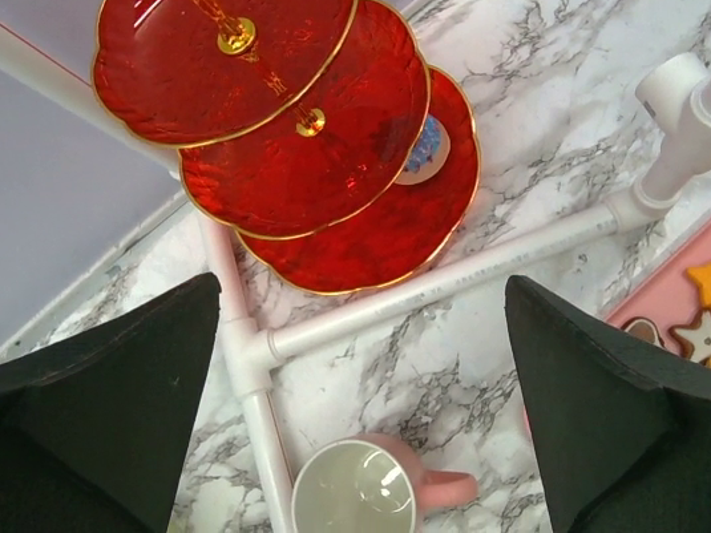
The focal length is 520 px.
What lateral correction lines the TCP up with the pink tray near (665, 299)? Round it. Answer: right 23 cm
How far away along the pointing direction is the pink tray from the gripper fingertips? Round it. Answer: 13 cm
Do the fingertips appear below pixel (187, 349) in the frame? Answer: no
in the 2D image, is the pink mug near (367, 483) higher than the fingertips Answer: no
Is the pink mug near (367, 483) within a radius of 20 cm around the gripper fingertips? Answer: no
